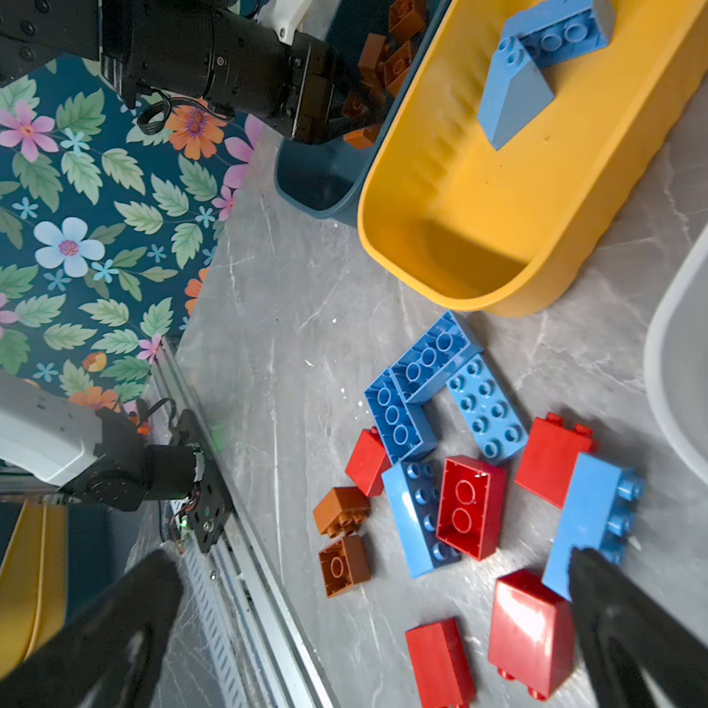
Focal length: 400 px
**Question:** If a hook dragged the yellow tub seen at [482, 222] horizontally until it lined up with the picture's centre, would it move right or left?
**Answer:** left

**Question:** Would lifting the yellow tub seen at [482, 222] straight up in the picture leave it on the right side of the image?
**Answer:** yes

